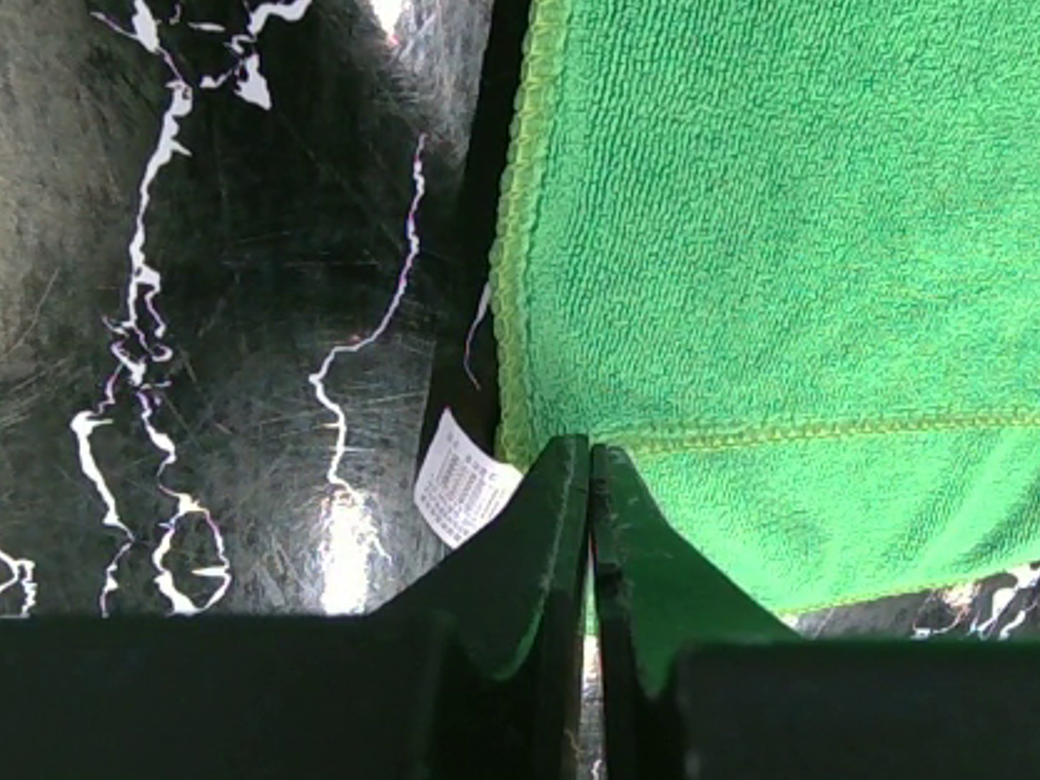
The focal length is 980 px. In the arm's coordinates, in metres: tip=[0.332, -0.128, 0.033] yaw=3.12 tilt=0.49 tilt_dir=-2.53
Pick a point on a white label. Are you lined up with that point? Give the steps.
White label: at (455, 479)
Where the gripper would land: (554, 412)
Gap right in the image ≈ -0.017 m
Gap up in the image ≈ -0.012 m
Image right, in the arm's axes = (cos(yaw), sin(yaw)) = (cos(3.12), sin(3.12)) = (-1.000, 0.022)
Image up, in the arm's axes = (-sin(yaw), cos(yaw)) = (-0.022, -1.000)
Move = gap right · image right + gap up · image up = -0.017 · (-1.000, 0.022) + (-0.012) · (-0.022, -1.000) = (0.017, 0.012) m
Goal = tip + move = (0.332, -0.128) + (0.017, 0.012) = (0.349, -0.116) m
Length of the move = √(0.017² + 0.012²) = 0.021 m
Lined up (within 0.02 m)? 0.021 ≥ 0.02, so no
